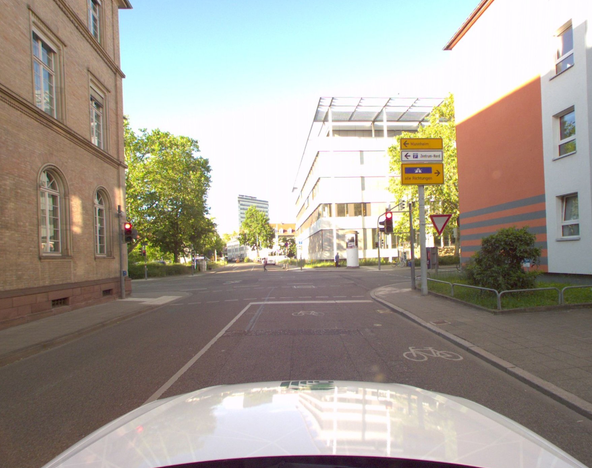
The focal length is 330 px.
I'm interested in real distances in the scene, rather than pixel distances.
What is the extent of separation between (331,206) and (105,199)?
3635cm

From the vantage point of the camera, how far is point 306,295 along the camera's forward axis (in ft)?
42.5

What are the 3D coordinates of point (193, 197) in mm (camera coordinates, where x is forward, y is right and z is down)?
(32766, -9977, -3495)

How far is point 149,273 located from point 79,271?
23750 millimetres

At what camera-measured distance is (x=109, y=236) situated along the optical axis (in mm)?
13967

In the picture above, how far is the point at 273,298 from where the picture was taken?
12291 millimetres

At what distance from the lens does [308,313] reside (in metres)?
8.82

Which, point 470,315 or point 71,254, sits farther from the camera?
point 71,254

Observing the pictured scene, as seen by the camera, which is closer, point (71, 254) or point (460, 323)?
point (460, 323)

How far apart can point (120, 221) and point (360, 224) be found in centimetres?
3741

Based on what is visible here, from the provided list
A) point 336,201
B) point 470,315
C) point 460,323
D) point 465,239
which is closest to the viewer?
point 460,323

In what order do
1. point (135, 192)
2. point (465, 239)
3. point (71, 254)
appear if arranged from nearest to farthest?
point (71, 254)
point (465, 239)
point (135, 192)

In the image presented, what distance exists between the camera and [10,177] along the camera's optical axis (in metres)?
8.70

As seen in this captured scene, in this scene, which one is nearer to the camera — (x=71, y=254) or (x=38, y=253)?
(x=38, y=253)

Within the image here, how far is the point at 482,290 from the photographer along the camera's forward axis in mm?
8868

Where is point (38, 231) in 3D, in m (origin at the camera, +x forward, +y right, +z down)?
(9.59, -7.36, -0.03)

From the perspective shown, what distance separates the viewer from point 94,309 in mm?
10882

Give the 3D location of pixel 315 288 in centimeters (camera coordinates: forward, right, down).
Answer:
(1531, 97, 259)

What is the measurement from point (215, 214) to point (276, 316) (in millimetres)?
59378

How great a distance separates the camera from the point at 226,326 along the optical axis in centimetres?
745

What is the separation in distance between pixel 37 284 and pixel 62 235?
2077 mm

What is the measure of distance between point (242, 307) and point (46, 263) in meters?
5.89

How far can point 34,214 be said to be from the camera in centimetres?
949
